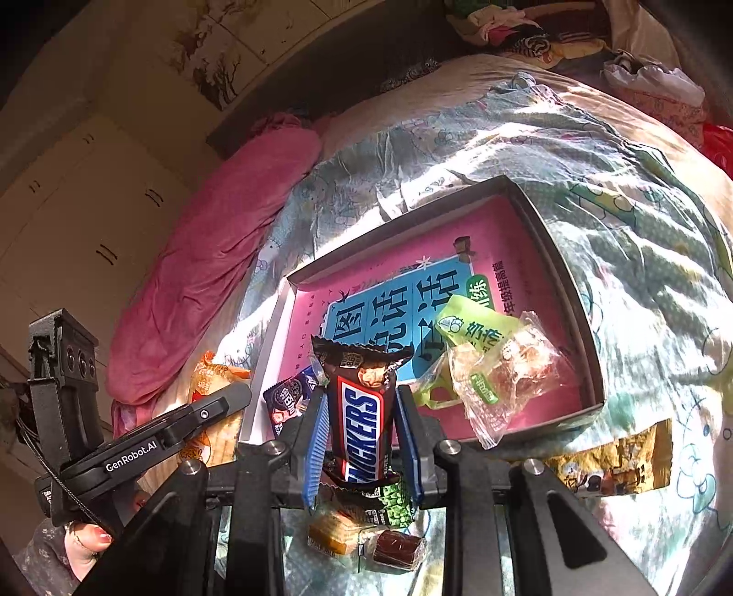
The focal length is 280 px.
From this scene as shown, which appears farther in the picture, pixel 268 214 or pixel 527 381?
pixel 268 214

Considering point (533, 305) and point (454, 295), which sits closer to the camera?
point (533, 305)

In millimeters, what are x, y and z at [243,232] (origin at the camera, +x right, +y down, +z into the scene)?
(-322, -239, 686)

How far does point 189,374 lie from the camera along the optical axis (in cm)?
53.2

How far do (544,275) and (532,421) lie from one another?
0.352ft

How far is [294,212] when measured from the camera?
1.980ft

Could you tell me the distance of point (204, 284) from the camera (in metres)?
0.61

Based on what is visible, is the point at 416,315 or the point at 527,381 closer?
the point at 527,381

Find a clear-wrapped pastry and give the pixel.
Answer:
(508, 372)

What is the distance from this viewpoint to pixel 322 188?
59.0cm

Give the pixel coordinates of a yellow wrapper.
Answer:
[614,463]

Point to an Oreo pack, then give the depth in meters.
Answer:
(288, 399), 0.248 meters

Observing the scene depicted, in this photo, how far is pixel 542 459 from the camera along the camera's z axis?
0.12 meters

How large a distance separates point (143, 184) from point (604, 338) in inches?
121.36

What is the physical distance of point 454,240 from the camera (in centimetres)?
25.9

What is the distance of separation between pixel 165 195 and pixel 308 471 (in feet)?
9.78

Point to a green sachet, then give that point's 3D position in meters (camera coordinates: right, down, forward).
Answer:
[472, 330], at (0.073, 0.006, 0.179)

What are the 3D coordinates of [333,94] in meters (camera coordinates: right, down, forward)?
(-0.198, -1.531, 1.441)

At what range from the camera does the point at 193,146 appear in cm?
184.2

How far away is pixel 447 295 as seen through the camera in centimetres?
23.1

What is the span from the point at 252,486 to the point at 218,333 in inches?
21.92
